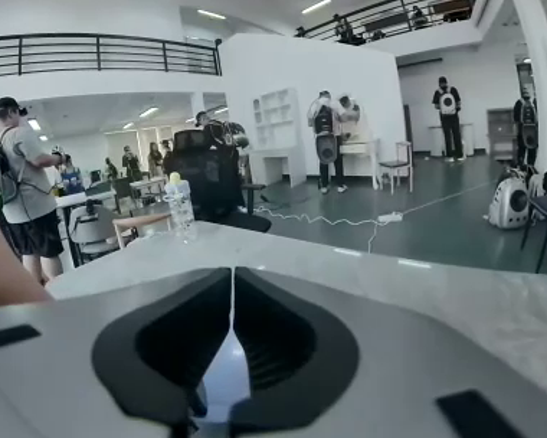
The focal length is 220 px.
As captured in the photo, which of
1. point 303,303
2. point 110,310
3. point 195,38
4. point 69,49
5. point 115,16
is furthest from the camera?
point 195,38

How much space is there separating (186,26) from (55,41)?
3.358m

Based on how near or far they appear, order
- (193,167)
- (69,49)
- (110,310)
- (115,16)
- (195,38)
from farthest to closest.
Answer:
(195,38) → (115,16) → (69,49) → (193,167) → (110,310)

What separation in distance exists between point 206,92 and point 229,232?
5.023 m

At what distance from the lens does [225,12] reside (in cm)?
411.6

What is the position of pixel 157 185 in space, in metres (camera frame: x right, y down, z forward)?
(-2.532, -0.658, 4.310)

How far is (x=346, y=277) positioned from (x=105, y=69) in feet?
15.693

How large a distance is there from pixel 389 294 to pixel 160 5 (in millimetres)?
6218

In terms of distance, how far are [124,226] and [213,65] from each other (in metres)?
5.267

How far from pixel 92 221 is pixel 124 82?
3.647 meters

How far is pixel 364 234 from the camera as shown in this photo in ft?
7.193

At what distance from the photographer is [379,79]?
2993mm

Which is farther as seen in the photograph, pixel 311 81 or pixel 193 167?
pixel 311 81

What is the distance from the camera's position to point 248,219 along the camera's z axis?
1705mm

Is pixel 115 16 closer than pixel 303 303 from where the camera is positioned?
No

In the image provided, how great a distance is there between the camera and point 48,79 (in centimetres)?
192.5

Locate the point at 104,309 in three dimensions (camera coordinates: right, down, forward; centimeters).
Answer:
(-38.6, 24.0, 43.1)

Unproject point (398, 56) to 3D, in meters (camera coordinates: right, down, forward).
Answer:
(2.778, -3.142, 3.505)

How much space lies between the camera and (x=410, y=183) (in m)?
2.968

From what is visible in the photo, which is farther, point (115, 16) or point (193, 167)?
point (115, 16)

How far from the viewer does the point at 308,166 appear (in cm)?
434.8

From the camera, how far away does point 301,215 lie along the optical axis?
2.887 meters

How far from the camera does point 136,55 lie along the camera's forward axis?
3.020 metres
